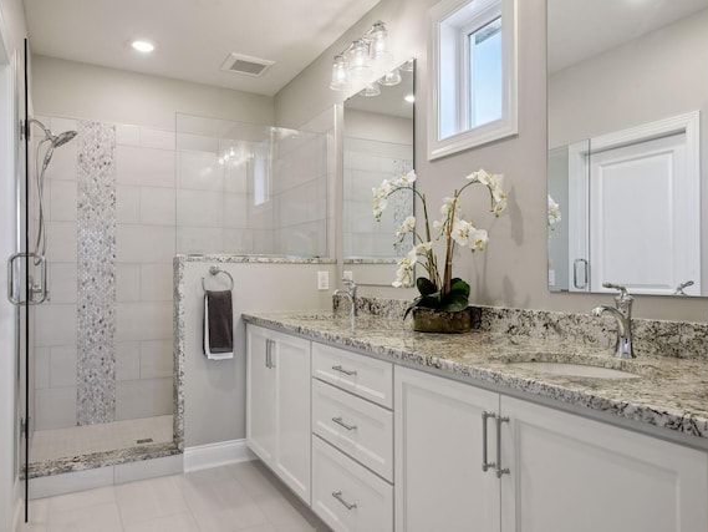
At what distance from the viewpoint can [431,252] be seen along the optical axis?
2.14 meters

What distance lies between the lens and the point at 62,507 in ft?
7.96

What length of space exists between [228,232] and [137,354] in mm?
1342

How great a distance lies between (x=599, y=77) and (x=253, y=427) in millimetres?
2341

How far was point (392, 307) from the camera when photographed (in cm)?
267

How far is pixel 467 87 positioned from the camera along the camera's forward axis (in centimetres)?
231

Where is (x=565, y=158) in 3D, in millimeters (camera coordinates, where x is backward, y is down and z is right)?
(-1752, -364, 720)

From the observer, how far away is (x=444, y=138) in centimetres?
234

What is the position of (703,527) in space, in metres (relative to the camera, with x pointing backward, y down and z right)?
(-0.81, 0.41, 0.55)

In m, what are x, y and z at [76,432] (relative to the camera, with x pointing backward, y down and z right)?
(-3.44, 1.10, -1.83)

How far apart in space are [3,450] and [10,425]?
0.34 ft

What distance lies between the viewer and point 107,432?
343cm

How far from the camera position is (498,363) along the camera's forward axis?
1.37 m

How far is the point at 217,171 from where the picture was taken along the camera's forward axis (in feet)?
10.2

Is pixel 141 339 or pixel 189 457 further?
pixel 141 339

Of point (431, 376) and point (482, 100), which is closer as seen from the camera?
point (431, 376)

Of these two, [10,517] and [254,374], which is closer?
[10,517]

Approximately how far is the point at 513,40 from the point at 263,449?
87.6 inches

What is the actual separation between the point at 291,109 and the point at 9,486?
9.53 feet

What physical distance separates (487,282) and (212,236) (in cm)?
168

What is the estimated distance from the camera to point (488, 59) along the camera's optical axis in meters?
2.18

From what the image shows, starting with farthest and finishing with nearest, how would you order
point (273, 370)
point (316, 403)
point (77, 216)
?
point (77, 216), point (273, 370), point (316, 403)

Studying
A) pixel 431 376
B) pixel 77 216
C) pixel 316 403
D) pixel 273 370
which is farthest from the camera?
pixel 77 216
